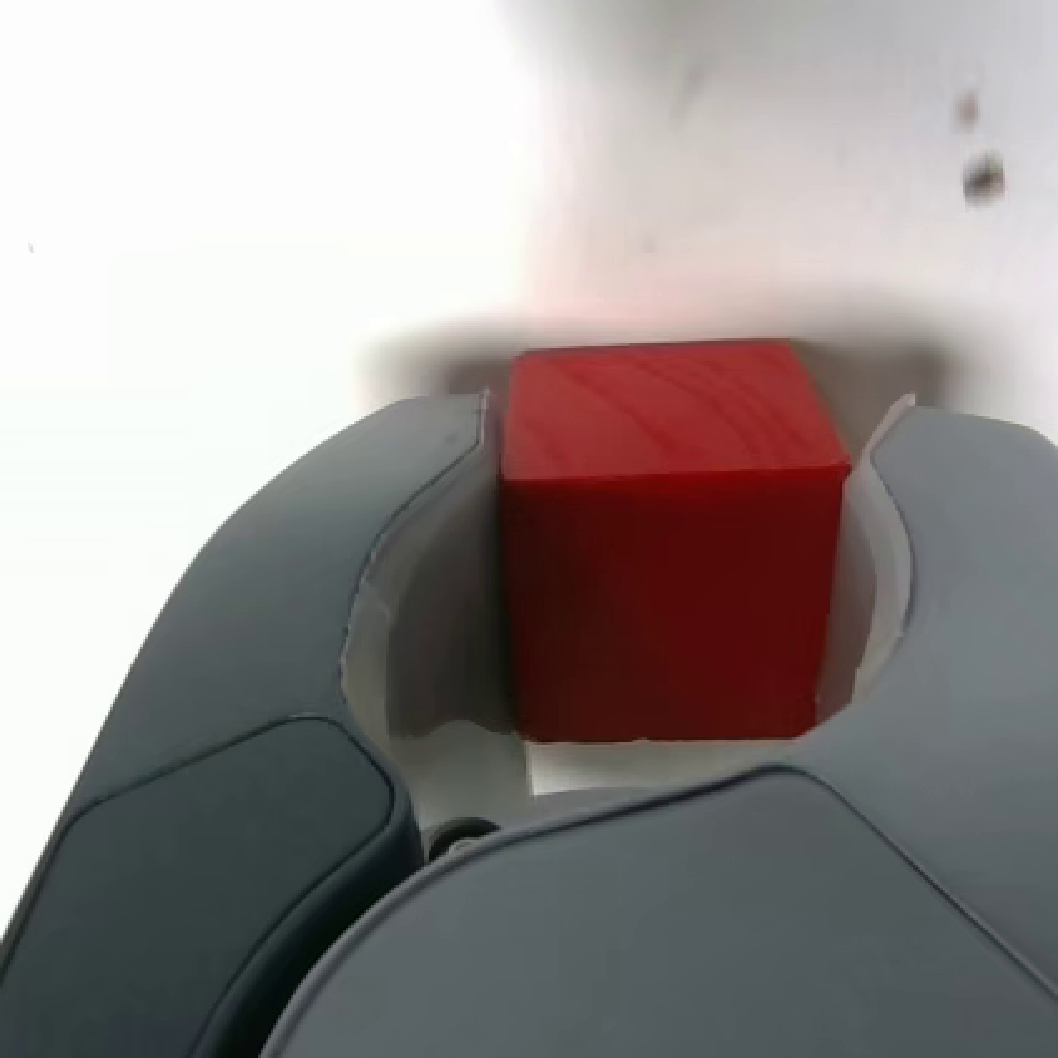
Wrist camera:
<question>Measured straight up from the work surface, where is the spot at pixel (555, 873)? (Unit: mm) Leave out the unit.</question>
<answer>98</answer>
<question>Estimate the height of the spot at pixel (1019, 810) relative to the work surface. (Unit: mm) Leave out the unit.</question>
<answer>94</answer>
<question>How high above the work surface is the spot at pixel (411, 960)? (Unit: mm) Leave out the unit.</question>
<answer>104</answer>
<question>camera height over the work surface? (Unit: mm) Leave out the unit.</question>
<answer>138</answer>
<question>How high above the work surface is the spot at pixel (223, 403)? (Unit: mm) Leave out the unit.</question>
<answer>0</answer>
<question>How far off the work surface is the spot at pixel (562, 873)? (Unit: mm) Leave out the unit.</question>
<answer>98</answer>
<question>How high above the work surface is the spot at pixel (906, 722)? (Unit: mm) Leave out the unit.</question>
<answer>87</answer>
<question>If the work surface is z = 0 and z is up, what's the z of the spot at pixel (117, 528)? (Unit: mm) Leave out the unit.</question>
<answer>0</answer>
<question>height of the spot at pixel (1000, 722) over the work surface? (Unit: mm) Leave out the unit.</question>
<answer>87</answer>
